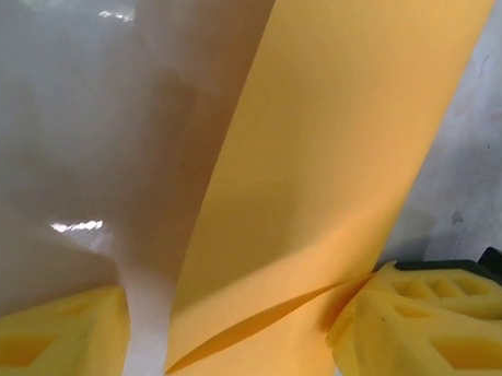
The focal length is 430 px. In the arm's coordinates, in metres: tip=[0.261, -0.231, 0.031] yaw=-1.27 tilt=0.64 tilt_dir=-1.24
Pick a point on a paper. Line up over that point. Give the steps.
Paper: at (335, 138)
Going straight down, the gripper lands at: (209, 275)
Offset right in the image ~ 0.037 m
Offset up in the image ~ 0.027 m
Image right, in the arm's axes = (cos(yaw), sin(yaw)) = (cos(-1.27), sin(-1.27)) = (0.296, -0.955)
Image up, in the arm's axes = (-sin(yaw), cos(yaw)) = (0.955, 0.296)
Move = offset right * image right + offset up * image up = 0.037 * (0.296, -0.955) + 0.027 * (0.955, 0.296) = (0.037, -0.027) m
Goal = tip + move = (0.261, -0.231) + (0.037, -0.027) = (0.298, -0.258) m
Distance to move = sqrt(0.037**2 + (-0.027)**2) = 0.046 m
Lined up to begin with (within 0.02 m)? 0.046 >= 0.02, so no
